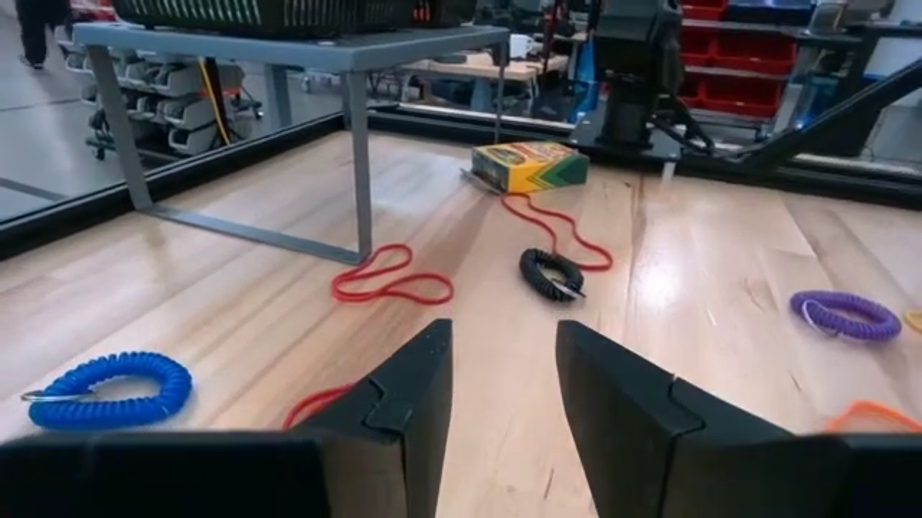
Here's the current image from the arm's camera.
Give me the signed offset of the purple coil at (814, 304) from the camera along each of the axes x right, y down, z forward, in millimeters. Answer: (216, 26, 285)
